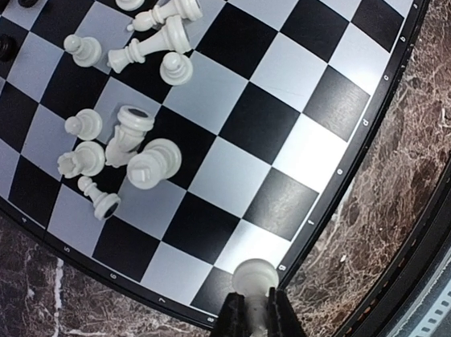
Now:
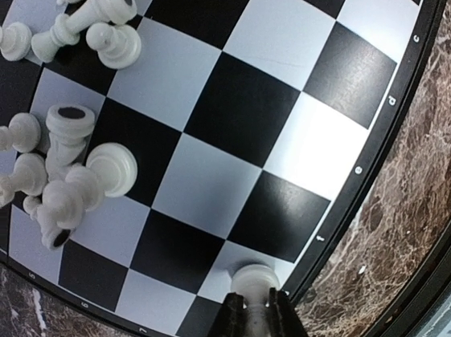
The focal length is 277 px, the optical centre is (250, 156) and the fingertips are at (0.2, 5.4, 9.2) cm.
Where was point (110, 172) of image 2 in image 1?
[164, 159]
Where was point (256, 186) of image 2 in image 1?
[266, 178]
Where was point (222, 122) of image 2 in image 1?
[245, 130]
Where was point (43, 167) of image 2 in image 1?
[103, 153]
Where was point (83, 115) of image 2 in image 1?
[146, 115]
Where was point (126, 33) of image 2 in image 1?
[184, 60]
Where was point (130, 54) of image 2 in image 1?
[185, 77]
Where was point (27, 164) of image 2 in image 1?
[91, 149]
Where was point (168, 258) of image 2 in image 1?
[194, 233]
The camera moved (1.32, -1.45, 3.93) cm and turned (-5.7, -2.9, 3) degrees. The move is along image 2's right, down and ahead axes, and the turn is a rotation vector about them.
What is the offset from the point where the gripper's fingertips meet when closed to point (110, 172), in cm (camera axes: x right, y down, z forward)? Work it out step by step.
Match in image 1: (164, 159)
Lens distortion: too large to triangulate
Depth by eye ≈ 8.4 cm
Right of the camera ≈ -4.7 cm
Down from the camera ≈ 0.5 cm
Offset = (right, down, depth) - fingertips = (-4.7, 0.5, 8.4) - (0.2, 5.4, 9.2) = (-4.9, -4.9, -0.8) cm
If I closed now, would that point be between the fingertips? no
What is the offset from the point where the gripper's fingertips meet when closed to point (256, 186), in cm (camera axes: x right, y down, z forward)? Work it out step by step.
Match in image 1: (266, 178)
Lens distortion: small
Corrected for the turn = (266, 178) rotated by (5.7, 2.9, -3) degrees = (280, 149)
Disparity in y = 149 - 186 = -37 px
Pixels from centre = 149 - 156 = -7 px
Depth = (focal length · move down - pixels from centre · move ahead) / disparity = (277 · (-1.45) - (-7) · 3.93) / (-37) = (-401.65 - (-27.51)) / (-37) = -374.14 / (-37) = 10.1 cm
Right of the camera = (x - centre x) · depth / focal length = (256 - 250) · 10.1 / 277 = 0.2 cm
Down from the camera = (y - centre y) · depth / focal length = (186 - 156) · 10.1 / 277 = 1.1 cm
Offset = (right, down, depth) - fingertips = (0.2, 1.1, 10.1) - (0.2, 5.4, 9.2) = (0.0, -4.3, 0.9) cm
If I closed now, would that point be between the fingertips? no
